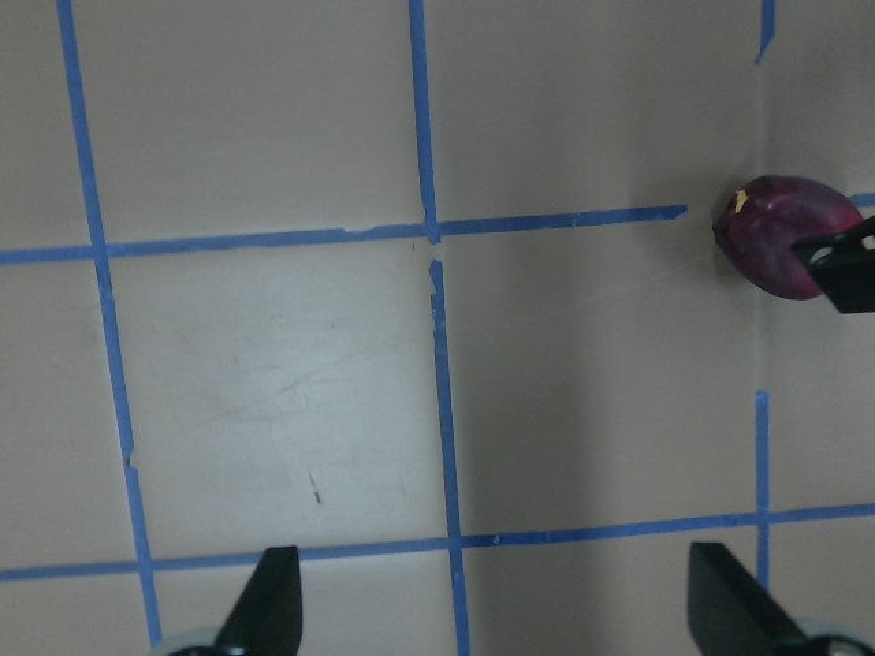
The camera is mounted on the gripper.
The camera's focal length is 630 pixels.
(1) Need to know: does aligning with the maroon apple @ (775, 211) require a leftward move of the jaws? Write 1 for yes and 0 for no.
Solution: 0
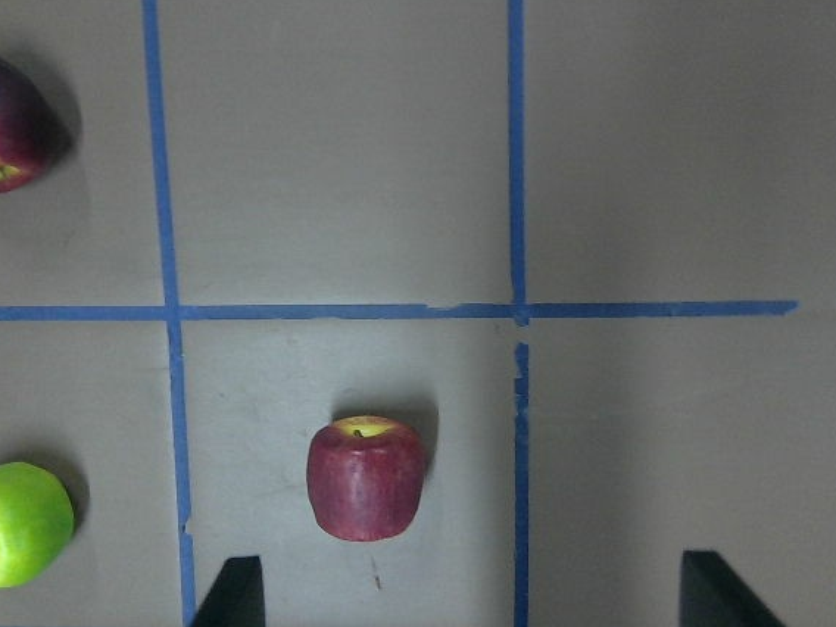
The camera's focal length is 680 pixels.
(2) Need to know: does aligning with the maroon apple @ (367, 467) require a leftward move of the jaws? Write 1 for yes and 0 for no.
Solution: 1
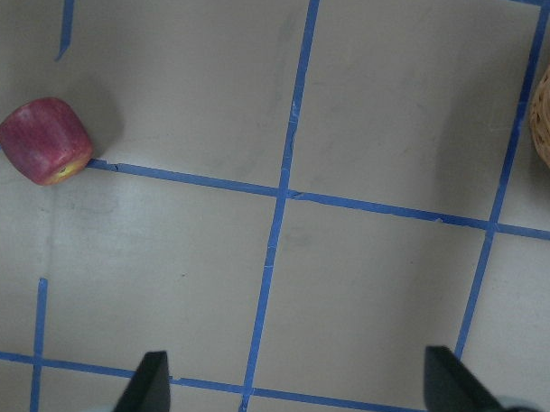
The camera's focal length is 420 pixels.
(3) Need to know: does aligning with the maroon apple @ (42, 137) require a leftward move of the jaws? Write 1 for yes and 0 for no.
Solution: 1
